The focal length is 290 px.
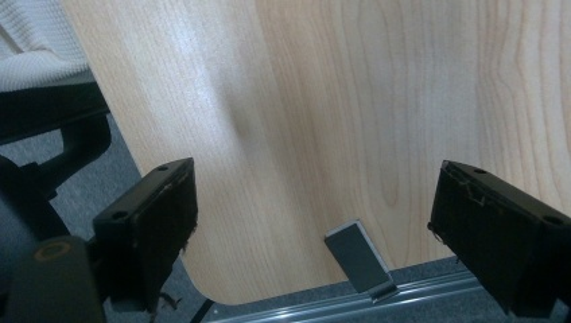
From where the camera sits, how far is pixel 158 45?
0.124 m

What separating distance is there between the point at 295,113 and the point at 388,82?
0.145ft

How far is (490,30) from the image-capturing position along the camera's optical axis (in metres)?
0.125

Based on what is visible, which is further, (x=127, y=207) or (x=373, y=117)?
(x=373, y=117)

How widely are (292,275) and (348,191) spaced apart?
6.0 centimetres

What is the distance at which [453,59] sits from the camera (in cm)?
12.9

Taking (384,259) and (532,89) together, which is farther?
(384,259)

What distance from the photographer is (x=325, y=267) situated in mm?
166

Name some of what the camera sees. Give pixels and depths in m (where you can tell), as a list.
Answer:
- grey bracket (360, 257): 0.162 m
- chair armrest (59, 128)

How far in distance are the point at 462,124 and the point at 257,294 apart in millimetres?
143

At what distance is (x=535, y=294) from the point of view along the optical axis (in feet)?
0.214

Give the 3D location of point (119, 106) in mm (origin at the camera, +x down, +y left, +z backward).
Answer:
(-25, 75, -133)

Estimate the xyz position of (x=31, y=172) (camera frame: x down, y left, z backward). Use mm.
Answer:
(10, 229, -263)

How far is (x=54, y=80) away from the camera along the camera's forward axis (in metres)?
0.198

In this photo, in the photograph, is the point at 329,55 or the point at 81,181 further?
the point at 81,181

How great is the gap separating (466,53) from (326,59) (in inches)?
2.45

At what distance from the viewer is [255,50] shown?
126 millimetres

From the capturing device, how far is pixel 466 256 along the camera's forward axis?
8.3cm
